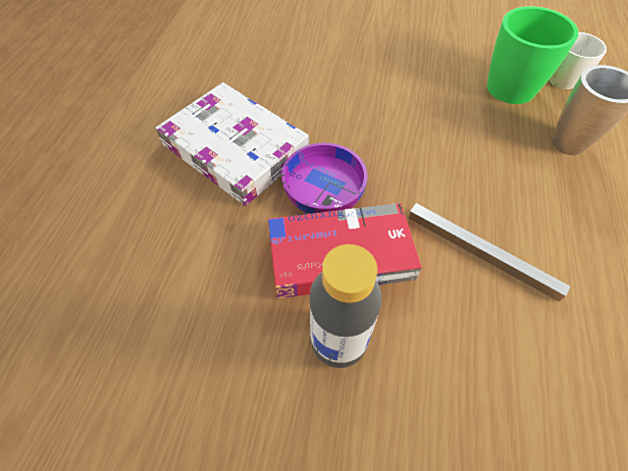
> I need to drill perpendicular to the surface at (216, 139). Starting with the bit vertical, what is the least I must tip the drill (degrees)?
0°
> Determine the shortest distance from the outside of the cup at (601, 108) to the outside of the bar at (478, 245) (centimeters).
15.2 cm
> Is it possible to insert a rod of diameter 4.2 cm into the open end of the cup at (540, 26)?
yep
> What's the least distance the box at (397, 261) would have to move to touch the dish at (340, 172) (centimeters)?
0.6 cm
